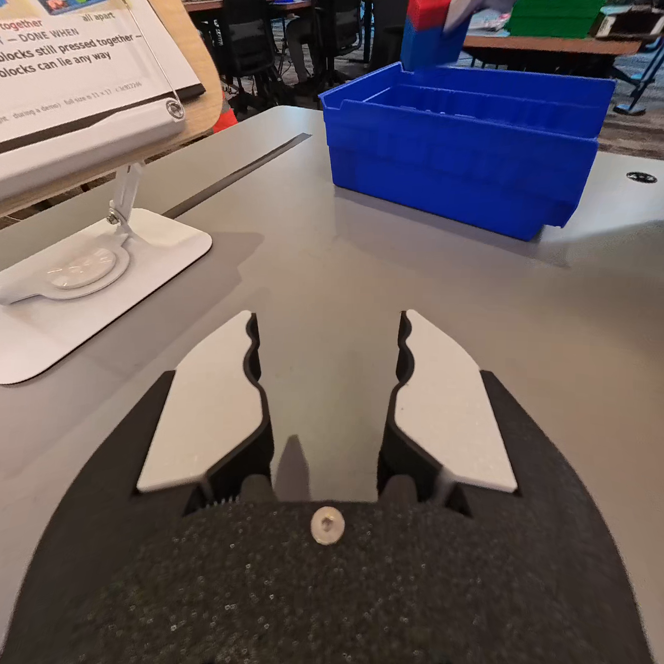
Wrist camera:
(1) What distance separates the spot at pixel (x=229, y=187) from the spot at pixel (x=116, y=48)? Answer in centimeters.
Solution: 21.7cm.
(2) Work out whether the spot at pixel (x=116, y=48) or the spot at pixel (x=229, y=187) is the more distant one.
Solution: The spot at pixel (x=229, y=187).
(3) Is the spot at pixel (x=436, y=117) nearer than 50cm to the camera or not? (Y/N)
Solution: Y.
